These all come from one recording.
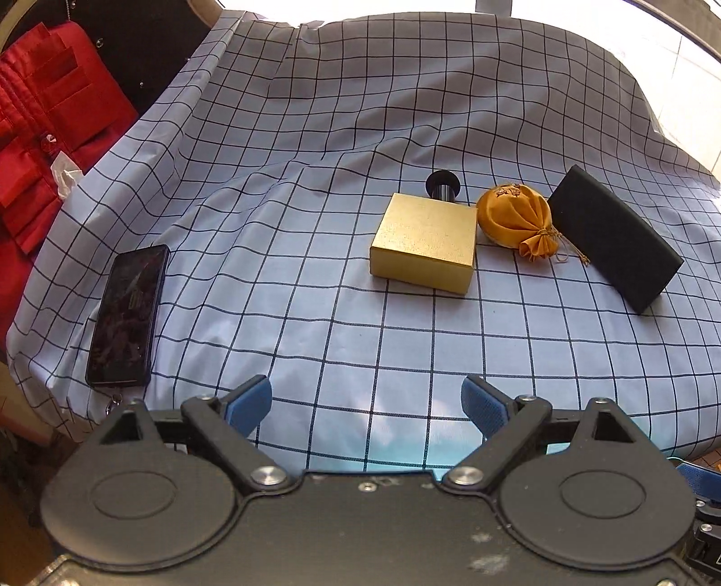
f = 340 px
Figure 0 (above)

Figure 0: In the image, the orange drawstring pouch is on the right.
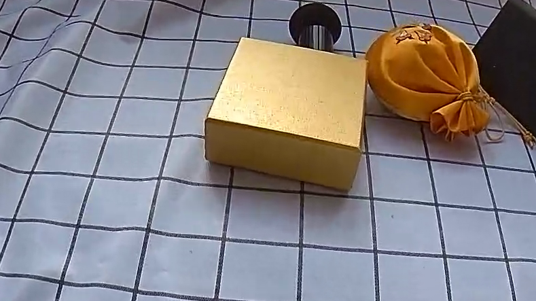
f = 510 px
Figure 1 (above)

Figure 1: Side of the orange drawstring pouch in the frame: right.
